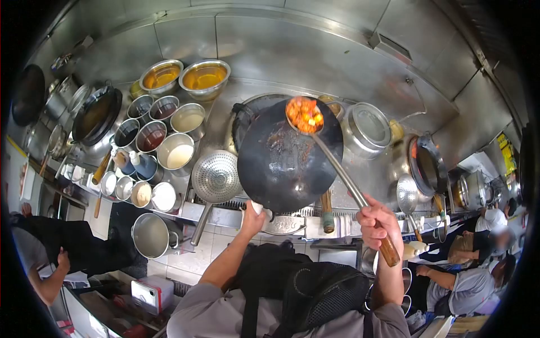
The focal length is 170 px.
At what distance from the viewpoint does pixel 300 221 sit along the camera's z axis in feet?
2.385

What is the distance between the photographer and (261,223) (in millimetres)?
565

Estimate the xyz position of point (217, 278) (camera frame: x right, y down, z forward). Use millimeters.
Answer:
(-139, 296, 378)

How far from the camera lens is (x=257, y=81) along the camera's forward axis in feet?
3.523

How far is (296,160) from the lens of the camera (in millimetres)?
743

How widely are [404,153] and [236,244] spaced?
1.209 m

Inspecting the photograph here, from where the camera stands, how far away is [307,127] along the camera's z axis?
18.53 inches

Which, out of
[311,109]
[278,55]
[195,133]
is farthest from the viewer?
[278,55]

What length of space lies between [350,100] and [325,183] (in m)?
0.796

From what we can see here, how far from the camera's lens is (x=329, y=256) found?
1187 millimetres

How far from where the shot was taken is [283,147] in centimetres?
71.2

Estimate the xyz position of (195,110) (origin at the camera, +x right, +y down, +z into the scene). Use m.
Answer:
(-0.375, -0.287, 0.786)

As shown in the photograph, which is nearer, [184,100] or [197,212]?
[197,212]

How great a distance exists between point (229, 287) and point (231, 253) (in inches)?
4.73

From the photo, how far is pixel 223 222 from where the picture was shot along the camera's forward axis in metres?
0.704

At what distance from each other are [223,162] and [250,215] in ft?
1.084

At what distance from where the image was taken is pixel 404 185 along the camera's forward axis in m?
0.884

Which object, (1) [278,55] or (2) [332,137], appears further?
(1) [278,55]

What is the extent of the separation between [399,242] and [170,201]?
0.742 m

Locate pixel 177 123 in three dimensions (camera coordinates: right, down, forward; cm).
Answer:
(-45.2, -21.9, 74.4)

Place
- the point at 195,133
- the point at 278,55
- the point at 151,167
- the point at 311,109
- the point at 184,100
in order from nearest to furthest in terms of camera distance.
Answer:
the point at 311,109 → the point at 151,167 → the point at 195,133 → the point at 184,100 → the point at 278,55

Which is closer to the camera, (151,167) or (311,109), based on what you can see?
(311,109)

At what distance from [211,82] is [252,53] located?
0.438 m
